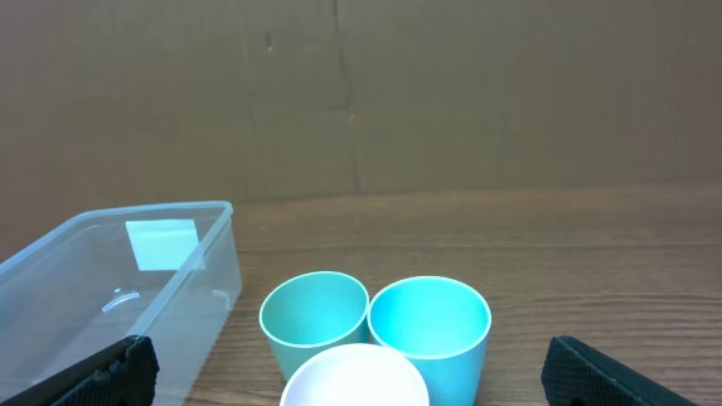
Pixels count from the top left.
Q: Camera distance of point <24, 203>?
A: Approximately 72.8cm.
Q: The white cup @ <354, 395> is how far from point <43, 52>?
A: Best guess: 69.0cm.
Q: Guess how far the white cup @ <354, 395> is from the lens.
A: It's 22.1cm away.
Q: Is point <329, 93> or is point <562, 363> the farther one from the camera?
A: Point <329, 93> is further away.
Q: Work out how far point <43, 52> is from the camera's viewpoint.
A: Looks like 59.5cm.
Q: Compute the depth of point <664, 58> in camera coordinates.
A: About 50.6cm.
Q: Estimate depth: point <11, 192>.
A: Close to 72.0cm.
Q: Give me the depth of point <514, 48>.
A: Around 52.1cm.
